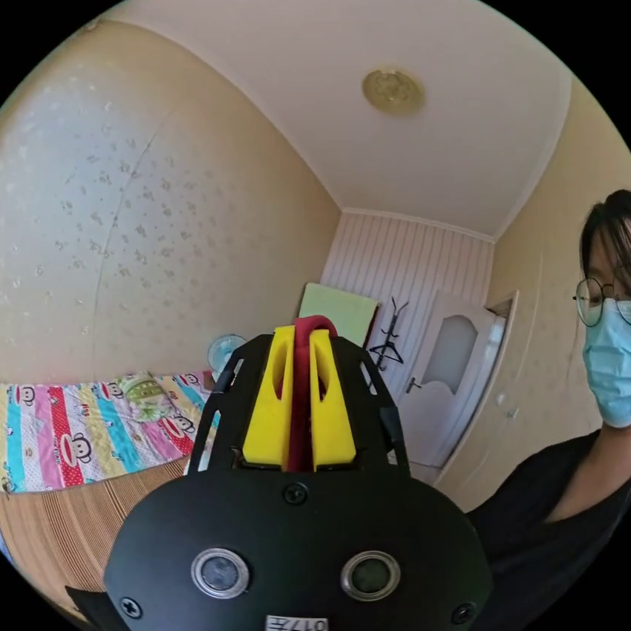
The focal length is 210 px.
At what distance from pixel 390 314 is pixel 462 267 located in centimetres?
128.6

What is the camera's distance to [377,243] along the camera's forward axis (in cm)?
308.8

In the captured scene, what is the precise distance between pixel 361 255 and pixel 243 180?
208.8 centimetres

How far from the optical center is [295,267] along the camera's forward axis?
106.55 inches

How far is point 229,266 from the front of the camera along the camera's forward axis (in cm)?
180.7

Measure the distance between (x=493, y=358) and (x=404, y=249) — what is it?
197.1cm

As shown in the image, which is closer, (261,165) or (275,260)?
(261,165)

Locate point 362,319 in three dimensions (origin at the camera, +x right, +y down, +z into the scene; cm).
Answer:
(60.7, 4.8, 266.1)

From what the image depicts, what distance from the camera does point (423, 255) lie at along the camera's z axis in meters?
2.804

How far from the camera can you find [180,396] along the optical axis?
1.311m

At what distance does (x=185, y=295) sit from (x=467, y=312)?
3166mm

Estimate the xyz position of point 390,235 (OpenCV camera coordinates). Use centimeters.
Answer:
(116.5, -123.8, 302.2)

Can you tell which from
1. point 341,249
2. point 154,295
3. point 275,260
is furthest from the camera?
point 341,249

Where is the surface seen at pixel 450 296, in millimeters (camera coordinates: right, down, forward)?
(1793, -275, 2476)

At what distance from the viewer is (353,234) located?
127.82 inches

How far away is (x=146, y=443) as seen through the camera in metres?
0.768

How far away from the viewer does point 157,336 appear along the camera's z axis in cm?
133.5

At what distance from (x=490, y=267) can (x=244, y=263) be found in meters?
3.267

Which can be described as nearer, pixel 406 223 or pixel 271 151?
pixel 271 151

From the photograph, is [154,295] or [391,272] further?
[391,272]

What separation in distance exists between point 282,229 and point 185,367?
5.803ft

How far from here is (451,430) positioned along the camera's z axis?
2.205m

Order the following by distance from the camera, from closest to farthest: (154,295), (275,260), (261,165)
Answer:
(154,295)
(261,165)
(275,260)
